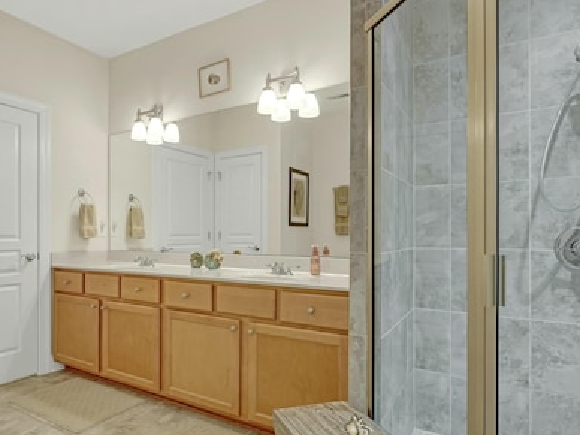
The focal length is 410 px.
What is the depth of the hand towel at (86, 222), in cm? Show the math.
Edges: (86, 202), (88, 239)
Physical size ≈ 29.4 cm
Size in pixels = √((88 − 86)² + (239 − 202)²) = 37 px
Depth = focal length × physical size / size in pixels = 410 × 29.4 / 37 = 325.8 cm
